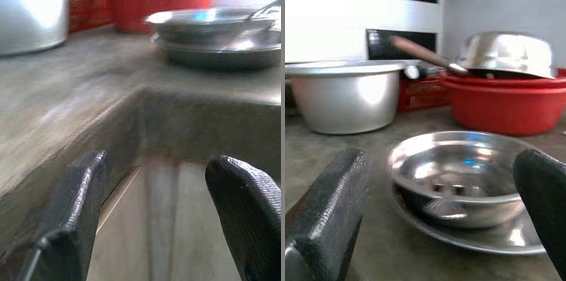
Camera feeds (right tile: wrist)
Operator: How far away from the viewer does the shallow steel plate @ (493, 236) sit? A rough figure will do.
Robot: About 191mm
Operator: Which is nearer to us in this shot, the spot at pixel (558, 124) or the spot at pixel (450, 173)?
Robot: The spot at pixel (450, 173)
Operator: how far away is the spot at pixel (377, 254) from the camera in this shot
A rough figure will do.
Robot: About 188mm
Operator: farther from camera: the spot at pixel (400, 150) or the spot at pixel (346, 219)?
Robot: The spot at pixel (400, 150)
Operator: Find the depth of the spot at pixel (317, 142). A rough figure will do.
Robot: About 415mm
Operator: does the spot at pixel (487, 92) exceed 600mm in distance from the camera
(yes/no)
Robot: No
